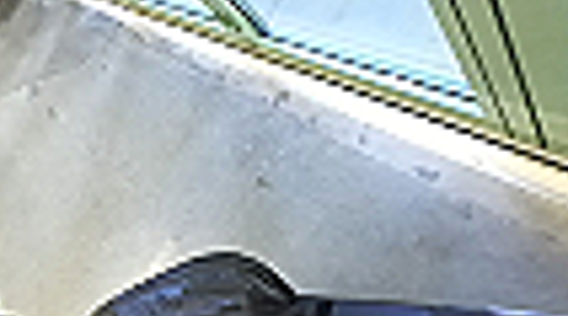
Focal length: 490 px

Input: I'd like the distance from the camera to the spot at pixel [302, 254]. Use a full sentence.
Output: Seen from the camera, the spot at pixel [302, 254] lies at a depth of 114.5 cm.
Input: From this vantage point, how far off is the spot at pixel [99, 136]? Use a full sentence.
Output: The camera is separated from the spot at pixel [99, 136] by 193.4 cm.
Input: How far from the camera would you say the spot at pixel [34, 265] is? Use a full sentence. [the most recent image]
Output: The distance between the camera and the spot at pixel [34, 265] comes out to 184.6 cm.
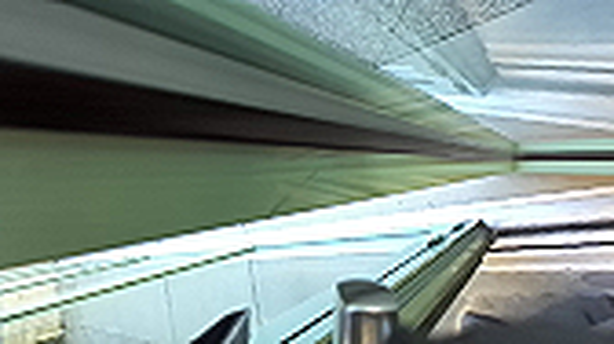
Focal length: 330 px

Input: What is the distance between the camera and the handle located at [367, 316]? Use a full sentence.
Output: From where the picture was taken, the handle located at [367, 316] is about 11.8 cm away.
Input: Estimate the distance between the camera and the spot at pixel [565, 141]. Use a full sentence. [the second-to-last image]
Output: The depth at the spot at pixel [565, 141] is 91.2 cm.
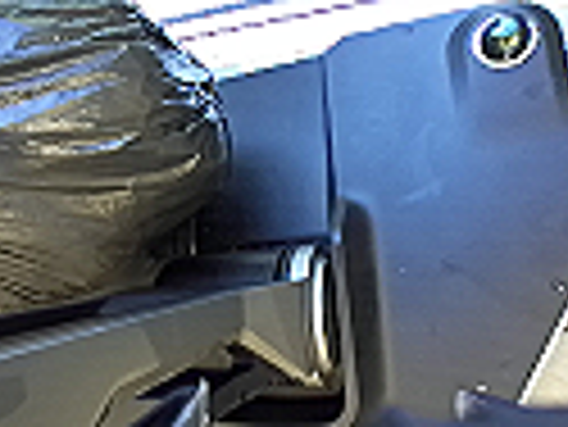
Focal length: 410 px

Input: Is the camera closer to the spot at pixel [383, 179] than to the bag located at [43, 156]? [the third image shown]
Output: No
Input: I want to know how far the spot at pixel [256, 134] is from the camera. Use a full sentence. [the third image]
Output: The spot at pixel [256, 134] is at a depth of 51.7 cm.
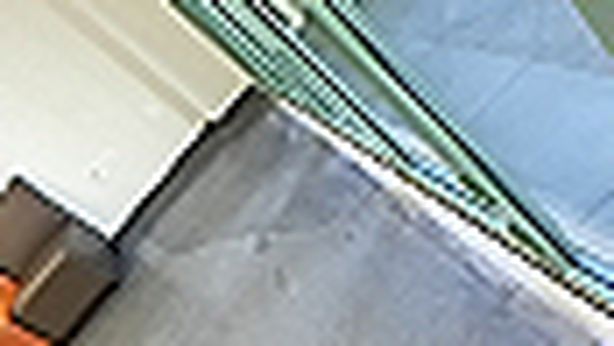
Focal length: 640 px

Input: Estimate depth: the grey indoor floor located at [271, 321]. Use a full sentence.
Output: As far as I can tell, the grey indoor floor located at [271, 321] is 252.5 cm from the camera.
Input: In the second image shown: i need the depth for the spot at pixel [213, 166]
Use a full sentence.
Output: Relative to the camera, the spot at pixel [213, 166] sits at a depth of 14.7 cm.
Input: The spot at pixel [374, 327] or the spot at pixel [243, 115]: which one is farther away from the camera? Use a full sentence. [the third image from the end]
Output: Between the spot at pixel [243, 115] and the spot at pixel [374, 327], the one that lies farther from the camera is the spot at pixel [243, 115].
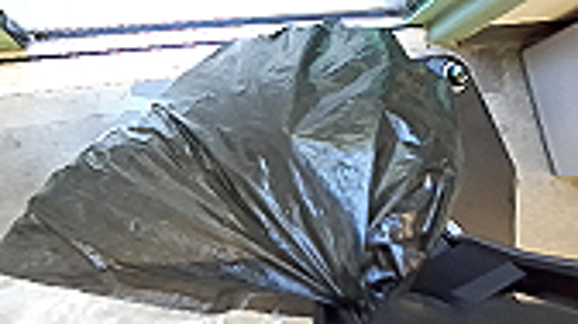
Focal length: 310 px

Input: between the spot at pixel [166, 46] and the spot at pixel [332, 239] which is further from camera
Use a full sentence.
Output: Of the pair the spot at pixel [166, 46] and the spot at pixel [332, 239], the one farther out is the spot at pixel [166, 46].
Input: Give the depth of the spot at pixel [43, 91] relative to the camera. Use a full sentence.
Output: The distance from the camera to the spot at pixel [43, 91] is 72.3 cm.
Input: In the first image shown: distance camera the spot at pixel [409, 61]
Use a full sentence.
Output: The spot at pixel [409, 61] sits 113.6 cm from the camera.
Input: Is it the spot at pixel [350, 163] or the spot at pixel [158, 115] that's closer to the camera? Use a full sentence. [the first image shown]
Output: In the comparison between the spot at pixel [350, 163] and the spot at pixel [158, 115], the closer to the camera is the spot at pixel [350, 163].
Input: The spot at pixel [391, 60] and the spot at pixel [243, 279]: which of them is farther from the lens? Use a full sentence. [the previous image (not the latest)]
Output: Of the pair the spot at pixel [391, 60] and the spot at pixel [243, 279], the one farther out is the spot at pixel [243, 279].
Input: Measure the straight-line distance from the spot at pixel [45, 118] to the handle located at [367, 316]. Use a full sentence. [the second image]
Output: The distance separating the spot at pixel [45, 118] and the handle located at [367, 316] is roughly 12.1 cm.
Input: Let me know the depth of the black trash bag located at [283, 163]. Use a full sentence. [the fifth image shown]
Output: The black trash bag located at [283, 163] lies at roughly 14.6 cm from the camera.
